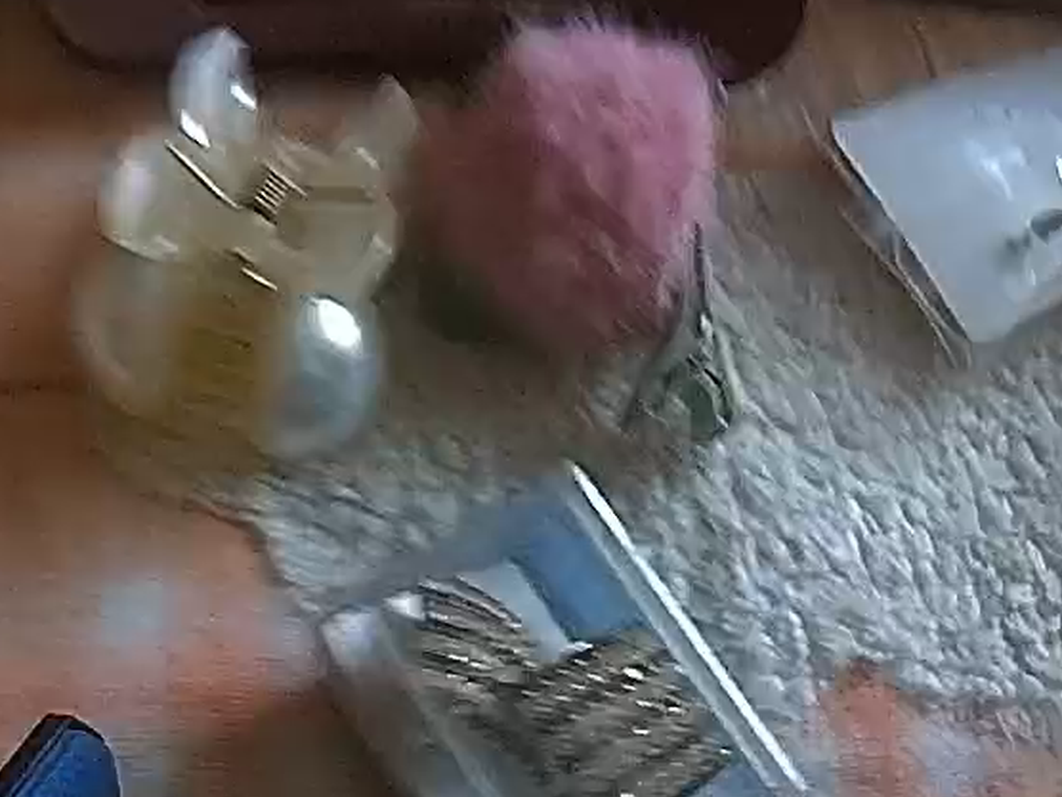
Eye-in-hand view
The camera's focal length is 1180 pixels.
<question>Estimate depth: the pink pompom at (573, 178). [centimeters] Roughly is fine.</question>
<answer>About 13 centimeters from the camera.</answer>
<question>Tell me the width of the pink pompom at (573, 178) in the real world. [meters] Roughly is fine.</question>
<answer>Around 0.03 meters across.</answer>
